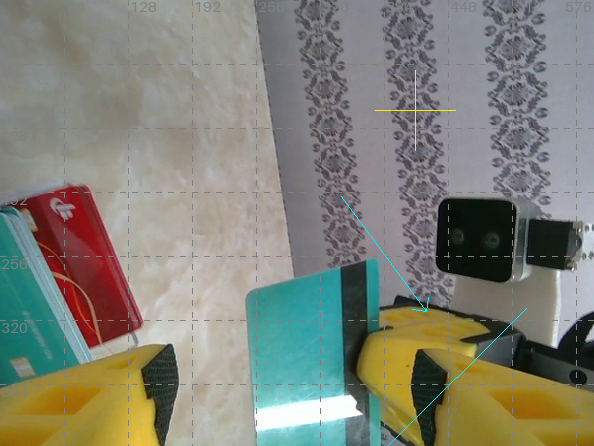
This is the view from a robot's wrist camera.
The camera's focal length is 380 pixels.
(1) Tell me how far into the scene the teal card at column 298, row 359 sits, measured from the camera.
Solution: 118 mm
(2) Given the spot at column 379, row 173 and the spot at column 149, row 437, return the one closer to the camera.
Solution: the spot at column 149, row 437
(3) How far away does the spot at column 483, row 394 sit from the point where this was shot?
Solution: 67 mm
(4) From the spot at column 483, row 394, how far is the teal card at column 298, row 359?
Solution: 62 mm
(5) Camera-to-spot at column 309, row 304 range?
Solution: 118 mm
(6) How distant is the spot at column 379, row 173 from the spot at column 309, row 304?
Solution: 517 mm
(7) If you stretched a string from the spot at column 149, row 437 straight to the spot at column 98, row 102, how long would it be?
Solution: 273 mm
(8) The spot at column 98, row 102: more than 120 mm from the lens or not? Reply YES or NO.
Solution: YES
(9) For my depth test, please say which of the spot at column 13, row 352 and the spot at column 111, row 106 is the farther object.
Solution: the spot at column 111, row 106
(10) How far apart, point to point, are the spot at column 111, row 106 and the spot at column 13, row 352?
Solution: 195 mm
